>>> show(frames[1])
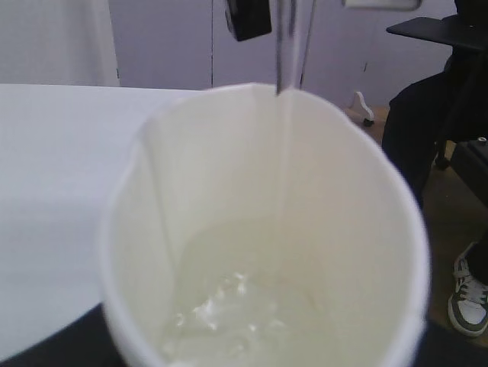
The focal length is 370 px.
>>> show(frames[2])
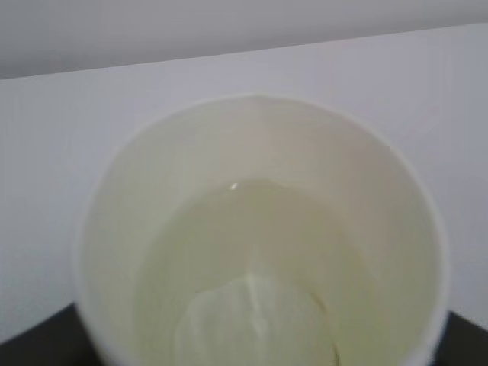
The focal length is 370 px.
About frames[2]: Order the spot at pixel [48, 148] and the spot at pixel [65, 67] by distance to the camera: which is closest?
spot at pixel [48, 148]
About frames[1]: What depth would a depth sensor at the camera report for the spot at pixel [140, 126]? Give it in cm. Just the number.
38.3
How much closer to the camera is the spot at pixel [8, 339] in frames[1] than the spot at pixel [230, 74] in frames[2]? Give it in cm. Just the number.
11.4
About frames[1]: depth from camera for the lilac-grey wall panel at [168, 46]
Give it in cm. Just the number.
142.9
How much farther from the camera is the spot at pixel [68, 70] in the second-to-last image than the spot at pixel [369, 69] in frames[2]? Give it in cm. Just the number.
76.9
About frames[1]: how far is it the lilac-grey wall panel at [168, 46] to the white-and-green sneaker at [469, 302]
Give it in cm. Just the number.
127.4
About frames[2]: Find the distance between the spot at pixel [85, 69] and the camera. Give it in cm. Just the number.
33.9
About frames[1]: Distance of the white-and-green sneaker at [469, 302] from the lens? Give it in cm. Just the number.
99.0
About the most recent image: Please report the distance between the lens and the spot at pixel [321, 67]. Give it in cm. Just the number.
31.5
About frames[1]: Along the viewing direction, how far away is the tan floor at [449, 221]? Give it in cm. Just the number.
139.8
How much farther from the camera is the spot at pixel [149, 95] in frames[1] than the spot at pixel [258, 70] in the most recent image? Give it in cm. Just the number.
13.6
